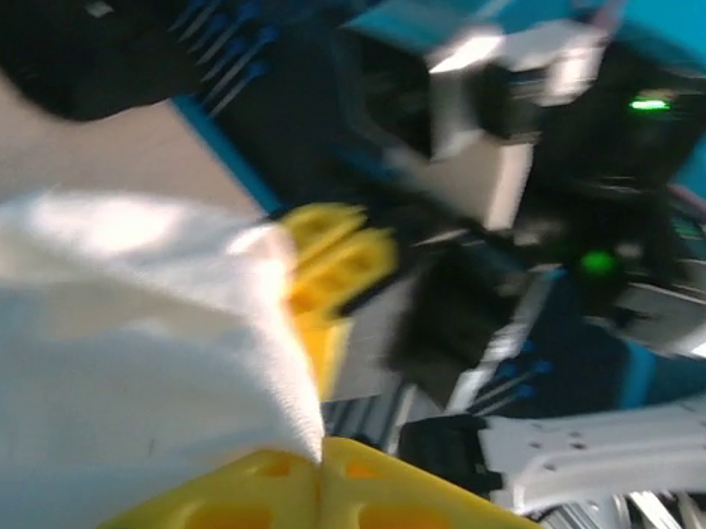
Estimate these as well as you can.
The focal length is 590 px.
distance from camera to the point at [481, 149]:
193 mm
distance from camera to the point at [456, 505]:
71 mm
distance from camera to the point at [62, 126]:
520 mm
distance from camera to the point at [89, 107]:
510 mm
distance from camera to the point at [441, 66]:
168 mm
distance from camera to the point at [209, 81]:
732 mm
